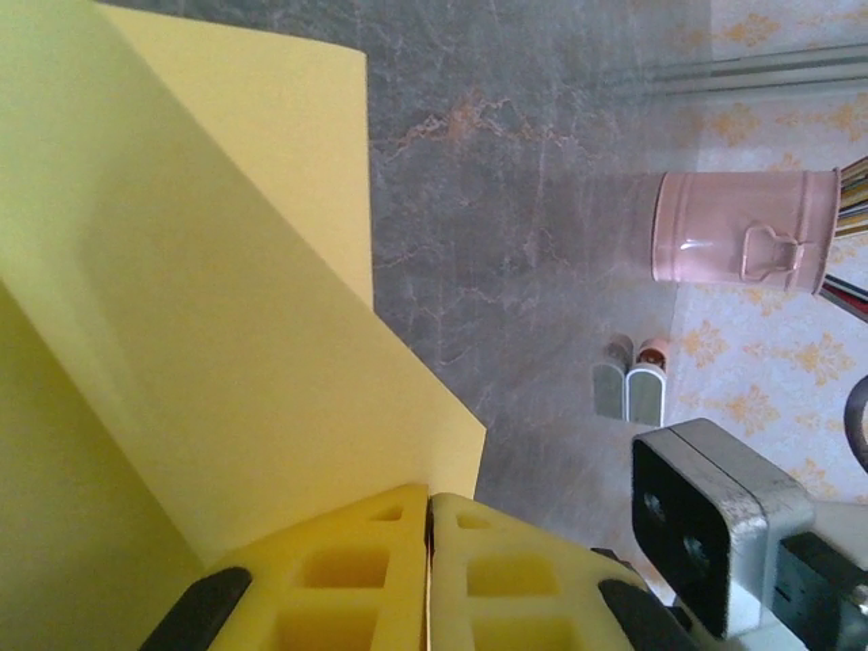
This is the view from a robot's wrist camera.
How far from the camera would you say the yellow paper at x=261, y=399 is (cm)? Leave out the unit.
7
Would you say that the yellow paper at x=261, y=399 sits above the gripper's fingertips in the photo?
yes
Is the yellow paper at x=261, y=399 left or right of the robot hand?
left
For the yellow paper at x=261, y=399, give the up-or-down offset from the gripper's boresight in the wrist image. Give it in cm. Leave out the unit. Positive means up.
3
